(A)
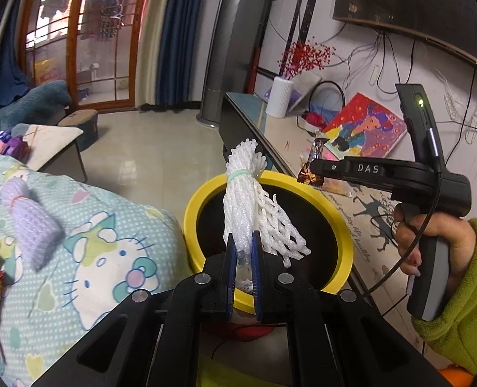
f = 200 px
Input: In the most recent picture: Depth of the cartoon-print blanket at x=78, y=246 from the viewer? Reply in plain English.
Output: The cartoon-print blanket at x=78, y=246 is at a depth of 5.7 inches.
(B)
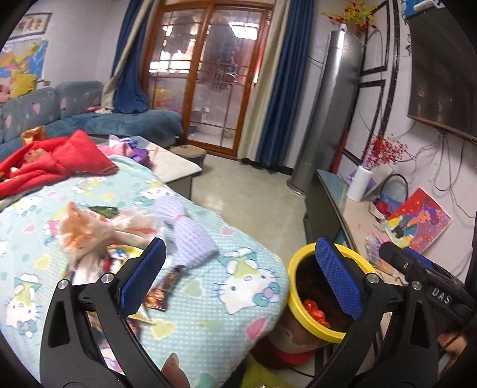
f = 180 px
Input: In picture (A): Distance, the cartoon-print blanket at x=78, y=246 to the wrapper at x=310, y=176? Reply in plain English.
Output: The estimated distance from the wrapper at x=310, y=176 to the cartoon-print blanket at x=78, y=246 is 10.4 inches.
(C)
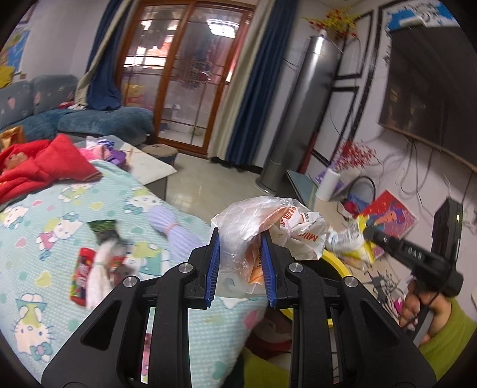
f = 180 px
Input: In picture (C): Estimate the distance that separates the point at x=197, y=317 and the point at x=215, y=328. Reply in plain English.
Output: Going straight from the point at x=197, y=317 to the point at x=215, y=328 covers 1.1 inches.
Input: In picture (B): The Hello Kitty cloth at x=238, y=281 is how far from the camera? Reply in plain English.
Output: Seen from the camera, the Hello Kitty cloth at x=238, y=281 lies at a depth of 9.4 inches.
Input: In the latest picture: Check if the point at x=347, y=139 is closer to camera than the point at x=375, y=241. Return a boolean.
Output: False
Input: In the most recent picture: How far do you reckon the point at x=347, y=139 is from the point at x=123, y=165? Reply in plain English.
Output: Straight-line distance, the point at x=347, y=139 to the point at x=123, y=165: 60.3 inches.
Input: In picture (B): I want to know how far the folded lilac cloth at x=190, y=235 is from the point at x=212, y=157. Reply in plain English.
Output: The vector from the folded lilac cloth at x=190, y=235 to the point at x=212, y=157 has a length of 81.3 inches.
